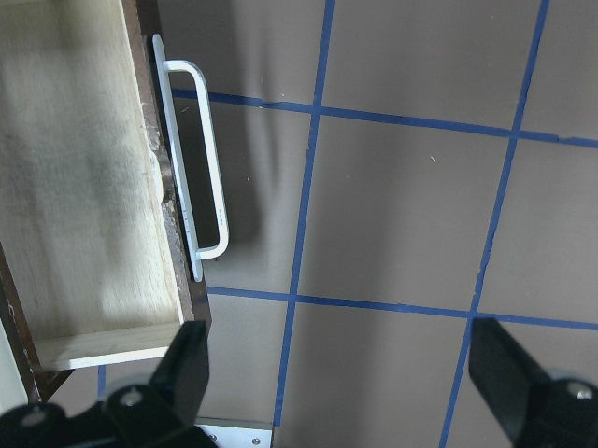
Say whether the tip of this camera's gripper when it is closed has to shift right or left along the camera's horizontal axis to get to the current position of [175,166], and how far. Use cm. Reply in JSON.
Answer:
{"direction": "left", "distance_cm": 11.6}

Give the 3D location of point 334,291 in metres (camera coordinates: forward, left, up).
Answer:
(0.561, -0.035, -0.089)

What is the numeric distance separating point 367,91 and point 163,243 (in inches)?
11.05

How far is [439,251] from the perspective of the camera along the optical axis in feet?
1.817

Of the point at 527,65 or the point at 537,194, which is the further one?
the point at 537,194

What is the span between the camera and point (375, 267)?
555 millimetres

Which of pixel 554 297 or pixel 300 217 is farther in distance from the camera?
pixel 554 297

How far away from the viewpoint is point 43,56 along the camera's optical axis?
37.0 cm

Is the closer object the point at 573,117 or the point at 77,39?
the point at 77,39

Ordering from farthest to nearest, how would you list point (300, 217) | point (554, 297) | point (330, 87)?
point (554, 297) > point (300, 217) > point (330, 87)

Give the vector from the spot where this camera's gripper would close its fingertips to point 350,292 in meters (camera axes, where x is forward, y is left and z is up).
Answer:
(0.403, -0.045, -0.052)

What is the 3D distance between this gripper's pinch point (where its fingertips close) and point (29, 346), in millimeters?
302

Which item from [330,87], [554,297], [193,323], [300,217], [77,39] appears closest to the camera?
[193,323]

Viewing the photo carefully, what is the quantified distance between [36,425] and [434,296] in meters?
0.531

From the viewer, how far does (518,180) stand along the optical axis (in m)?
0.535

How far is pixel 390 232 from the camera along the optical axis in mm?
545

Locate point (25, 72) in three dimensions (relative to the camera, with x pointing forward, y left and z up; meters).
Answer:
(0.373, 0.240, 0.129)

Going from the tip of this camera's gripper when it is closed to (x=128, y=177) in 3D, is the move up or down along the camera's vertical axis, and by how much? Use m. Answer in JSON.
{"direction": "up", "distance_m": 0.079}

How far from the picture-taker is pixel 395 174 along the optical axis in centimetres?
52.7

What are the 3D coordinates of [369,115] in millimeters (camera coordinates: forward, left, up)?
(509, -73, 125)

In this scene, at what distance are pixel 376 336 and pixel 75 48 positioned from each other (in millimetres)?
465

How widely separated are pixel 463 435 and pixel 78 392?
53.6 cm

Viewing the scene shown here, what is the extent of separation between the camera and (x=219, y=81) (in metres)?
0.493

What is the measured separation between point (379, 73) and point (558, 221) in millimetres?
294

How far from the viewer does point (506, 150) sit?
526mm

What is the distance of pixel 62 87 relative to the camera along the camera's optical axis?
0.377 metres

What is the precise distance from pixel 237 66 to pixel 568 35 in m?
0.377
